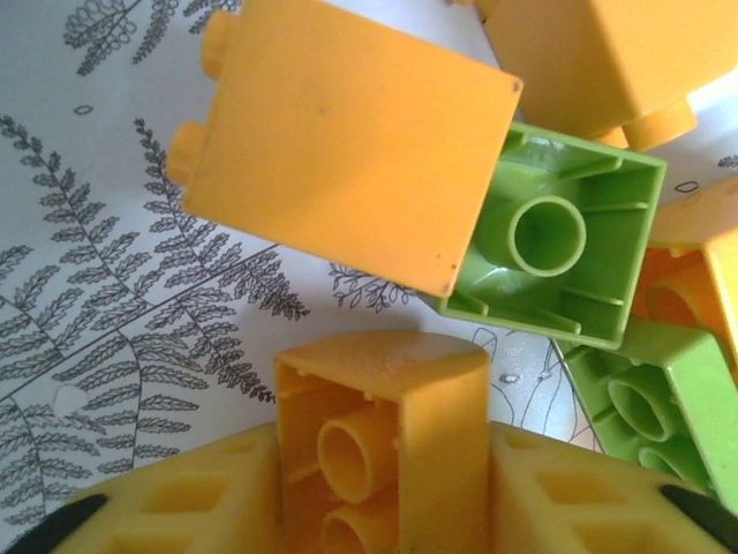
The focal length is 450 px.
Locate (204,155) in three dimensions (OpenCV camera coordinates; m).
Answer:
(-0.022, -0.016, 0.058)

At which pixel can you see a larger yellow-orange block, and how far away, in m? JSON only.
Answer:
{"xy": [346, 140], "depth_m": 0.059}

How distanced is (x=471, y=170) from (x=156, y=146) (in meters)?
0.062

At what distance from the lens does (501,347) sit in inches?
3.81

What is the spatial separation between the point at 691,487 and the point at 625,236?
39 mm

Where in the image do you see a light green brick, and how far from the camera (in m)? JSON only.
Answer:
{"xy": [558, 248], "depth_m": 0.076}

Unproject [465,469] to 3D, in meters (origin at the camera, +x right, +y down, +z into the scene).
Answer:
(0.014, 0.030, 0.070)

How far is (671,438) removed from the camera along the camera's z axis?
0.083 metres

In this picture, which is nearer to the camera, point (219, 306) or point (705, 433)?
point (705, 433)

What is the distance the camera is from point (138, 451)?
92 millimetres

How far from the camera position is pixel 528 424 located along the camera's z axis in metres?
0.099

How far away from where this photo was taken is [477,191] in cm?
6.1

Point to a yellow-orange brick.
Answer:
(381, 399)

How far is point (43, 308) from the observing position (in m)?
0.088

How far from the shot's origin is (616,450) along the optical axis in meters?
0.097

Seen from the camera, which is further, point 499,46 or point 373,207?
point 499,46

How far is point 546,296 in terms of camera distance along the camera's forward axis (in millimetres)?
91

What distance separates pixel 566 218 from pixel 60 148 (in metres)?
0.093

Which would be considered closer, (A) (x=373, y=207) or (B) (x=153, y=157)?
(A) (x=373, y=207)

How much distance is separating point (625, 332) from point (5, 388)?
4.71 inches
